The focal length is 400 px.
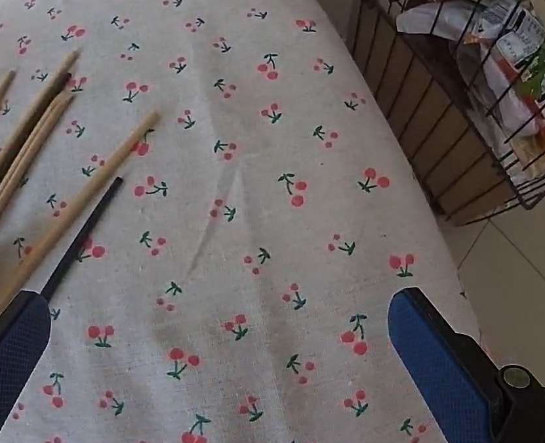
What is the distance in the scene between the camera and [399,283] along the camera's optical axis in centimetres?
18.7

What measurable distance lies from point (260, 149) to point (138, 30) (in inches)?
4.72

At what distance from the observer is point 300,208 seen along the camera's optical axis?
7.82 inches

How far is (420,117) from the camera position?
41.8 cm

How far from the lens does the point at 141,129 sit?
0.688ft

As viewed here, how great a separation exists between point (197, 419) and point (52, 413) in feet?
0.250

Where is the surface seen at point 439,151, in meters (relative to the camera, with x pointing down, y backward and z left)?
(-0.074, -0.421, -0.188)

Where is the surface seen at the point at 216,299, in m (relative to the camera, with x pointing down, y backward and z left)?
(0.037, -0.187, 0.026)

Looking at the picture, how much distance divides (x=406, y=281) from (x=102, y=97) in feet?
0.649

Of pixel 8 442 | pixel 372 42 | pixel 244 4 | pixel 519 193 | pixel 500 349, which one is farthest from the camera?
pixel 500 349

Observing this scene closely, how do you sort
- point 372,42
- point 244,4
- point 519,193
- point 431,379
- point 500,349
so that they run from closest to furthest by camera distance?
point 431,379, point 244,4, point 519,193, point 372,42, point 500,349

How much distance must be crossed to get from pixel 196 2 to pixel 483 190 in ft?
1.055

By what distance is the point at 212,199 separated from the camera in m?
0.201

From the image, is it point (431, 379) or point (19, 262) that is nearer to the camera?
point (431, 379)

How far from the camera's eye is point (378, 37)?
1.309ft

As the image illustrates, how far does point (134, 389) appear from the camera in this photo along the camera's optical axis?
0.174m

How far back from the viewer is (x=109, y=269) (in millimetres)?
190

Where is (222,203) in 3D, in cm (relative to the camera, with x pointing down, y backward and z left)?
(-0.9, -20.1, 2.5)

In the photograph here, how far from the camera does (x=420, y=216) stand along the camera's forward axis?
0.653ft

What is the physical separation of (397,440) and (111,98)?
24.1 centimetres

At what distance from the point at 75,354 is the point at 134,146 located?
0.379 feet

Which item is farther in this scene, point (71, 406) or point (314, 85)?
point (314, 85)

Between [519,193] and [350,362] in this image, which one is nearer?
[350,362]
